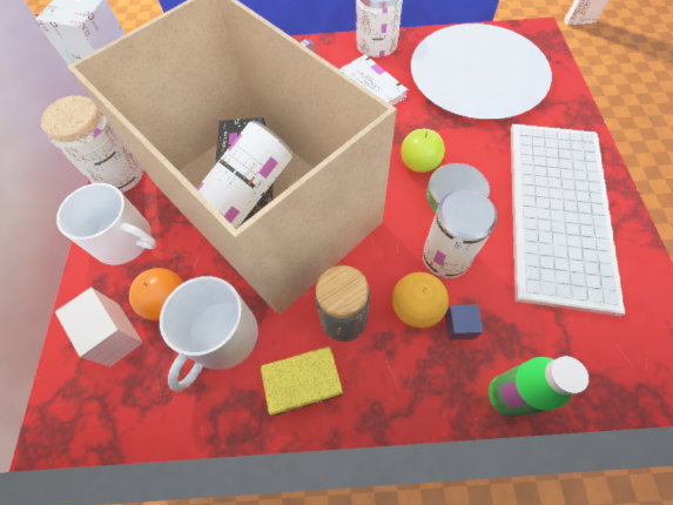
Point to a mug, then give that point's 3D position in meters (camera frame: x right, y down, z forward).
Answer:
(206, 327), at (-0.170, 0.097, 0.523)

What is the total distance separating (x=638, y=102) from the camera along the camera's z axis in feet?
4.975

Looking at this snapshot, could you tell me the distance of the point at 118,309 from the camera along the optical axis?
526mm

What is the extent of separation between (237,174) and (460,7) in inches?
36.23

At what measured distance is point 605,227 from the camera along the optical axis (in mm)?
553

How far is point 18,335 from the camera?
64.7cm

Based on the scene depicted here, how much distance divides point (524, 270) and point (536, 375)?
0.195 meters

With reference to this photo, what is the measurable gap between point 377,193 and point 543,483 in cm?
92.7

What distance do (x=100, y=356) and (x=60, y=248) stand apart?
0.390 m

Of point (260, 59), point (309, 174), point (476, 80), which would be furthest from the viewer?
point (476, 80)

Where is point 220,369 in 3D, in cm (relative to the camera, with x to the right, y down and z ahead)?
(-14.5, 14.5, 50.0)

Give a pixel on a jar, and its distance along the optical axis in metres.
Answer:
[378, 15], 0.663 metres

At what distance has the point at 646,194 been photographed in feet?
4.389

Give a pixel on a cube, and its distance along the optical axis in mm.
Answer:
(463, 322), 483 mm

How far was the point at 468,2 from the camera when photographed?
1.036 meters

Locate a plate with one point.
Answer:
[480,71]

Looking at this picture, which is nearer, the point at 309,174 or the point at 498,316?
the point at 309,174

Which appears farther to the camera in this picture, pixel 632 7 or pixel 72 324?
pixel 632 7

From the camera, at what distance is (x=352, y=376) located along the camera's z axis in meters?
0.493

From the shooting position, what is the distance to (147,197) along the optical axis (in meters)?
0.621

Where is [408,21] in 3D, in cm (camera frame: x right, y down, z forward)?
(19.3, -62.6, 107.3)
